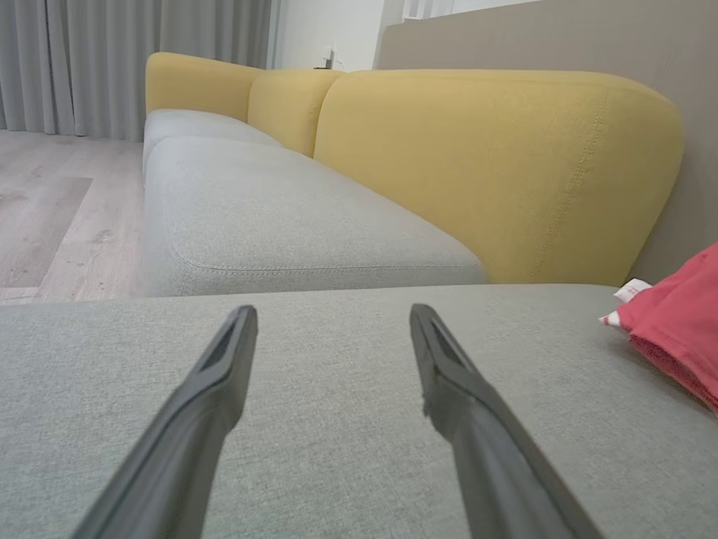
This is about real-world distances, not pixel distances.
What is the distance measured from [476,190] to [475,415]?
78.2 centimetres

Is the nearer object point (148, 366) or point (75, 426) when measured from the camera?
point (75, 426)

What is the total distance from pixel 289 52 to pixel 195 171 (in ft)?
7.83

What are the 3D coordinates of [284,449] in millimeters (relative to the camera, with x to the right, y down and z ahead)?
(-37, 89, 183)

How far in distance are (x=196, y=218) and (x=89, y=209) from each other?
4.058 ft

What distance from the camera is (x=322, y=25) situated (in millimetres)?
2262

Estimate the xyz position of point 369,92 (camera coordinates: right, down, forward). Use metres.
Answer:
(0.030, -0.546, 1.211)

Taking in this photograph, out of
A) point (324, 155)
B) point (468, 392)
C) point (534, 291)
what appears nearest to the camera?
point (468, 392)

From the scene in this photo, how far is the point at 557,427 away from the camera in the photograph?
0.777 feet

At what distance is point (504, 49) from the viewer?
113.6cm

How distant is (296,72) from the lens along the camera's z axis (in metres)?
1.85

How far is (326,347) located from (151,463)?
0.22 meters

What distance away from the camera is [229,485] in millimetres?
160

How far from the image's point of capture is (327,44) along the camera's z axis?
218.5 centimetres

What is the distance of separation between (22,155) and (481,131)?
2549mm

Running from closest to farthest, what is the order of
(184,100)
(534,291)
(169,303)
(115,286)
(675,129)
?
(169,303), (534,291), (675,129), (115,286), (184,100)

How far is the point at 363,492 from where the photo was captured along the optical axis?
0.17 meters

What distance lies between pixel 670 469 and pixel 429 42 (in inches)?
60.53

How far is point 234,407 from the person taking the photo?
0.08m

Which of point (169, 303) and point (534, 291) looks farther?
point (534, 291)

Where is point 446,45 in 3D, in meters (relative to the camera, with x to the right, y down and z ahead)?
(0.297, -0.768, 1.360)

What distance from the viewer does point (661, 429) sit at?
0.848 feet

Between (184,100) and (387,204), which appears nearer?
(387,204)
